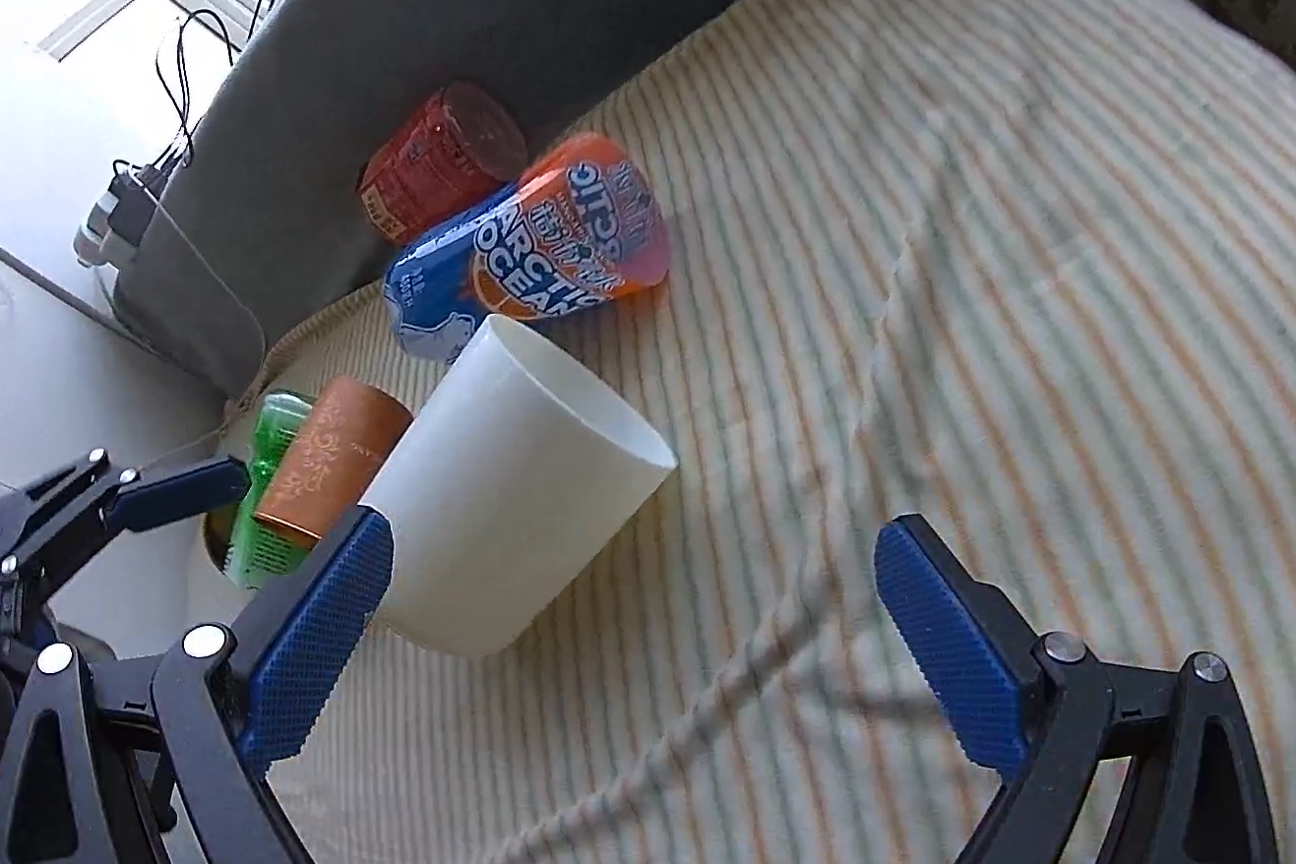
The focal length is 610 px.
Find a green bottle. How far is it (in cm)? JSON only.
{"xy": [256, 557], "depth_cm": 27.3}
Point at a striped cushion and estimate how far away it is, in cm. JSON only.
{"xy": [1031, 264], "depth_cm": 14.3}
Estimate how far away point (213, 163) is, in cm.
37.7
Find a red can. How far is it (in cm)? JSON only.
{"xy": [458, 149], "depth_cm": 33.5}
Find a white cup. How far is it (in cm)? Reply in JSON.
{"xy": [524, 463], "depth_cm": 15.4}
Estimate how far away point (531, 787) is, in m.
0.163
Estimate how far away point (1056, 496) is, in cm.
11.6
